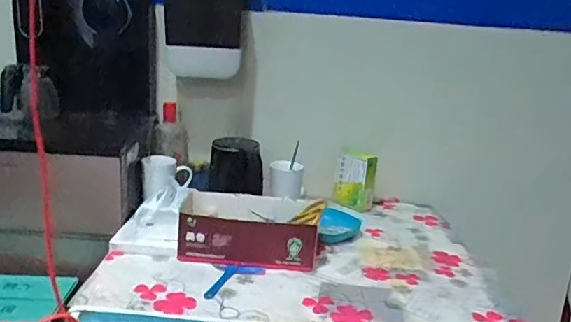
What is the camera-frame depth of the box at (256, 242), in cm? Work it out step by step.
Edge pixels: (177, 235), (318, 248)
Actual size across the line of sight ≈ 26.1 cm
Size in pixels = √((318 − 177)² + (248 − 235)²) = 142 px
Focal length ≈ 500 px
Depth = focal length × actual size ÷ size in pixels = 500 × 26.1 ÷ 142 = 91.9 cm
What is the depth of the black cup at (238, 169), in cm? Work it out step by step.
Edge pixels: (235, 136), (235, 193)
Actual size across the line of sight ≈ 12.9 cm
Size in pixels = 193 − 136 = 57 px
Depth = focal length × actual size ÷ size in pixels = 500 × 12.9 ÷ 57 = 113.2 cm
